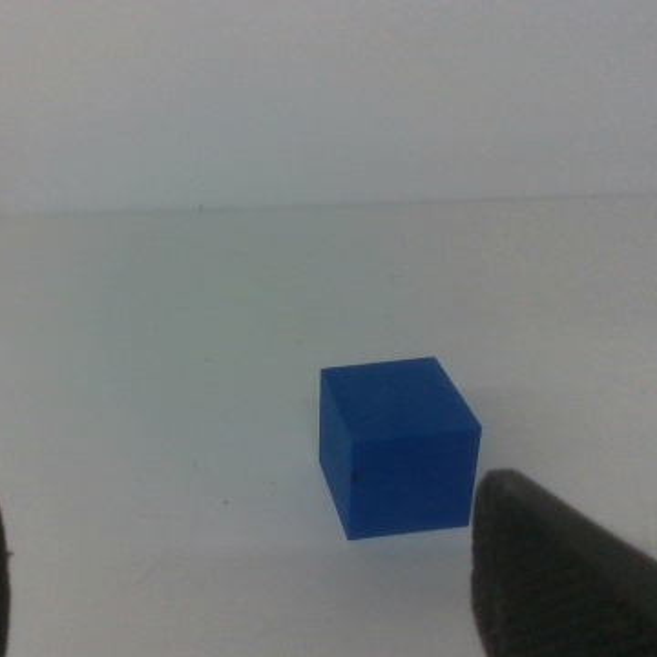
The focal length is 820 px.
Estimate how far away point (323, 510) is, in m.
0.350
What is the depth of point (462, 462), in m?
0.314
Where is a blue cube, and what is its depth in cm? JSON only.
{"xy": [398, 426], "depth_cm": 31.0}
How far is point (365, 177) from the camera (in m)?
0.628
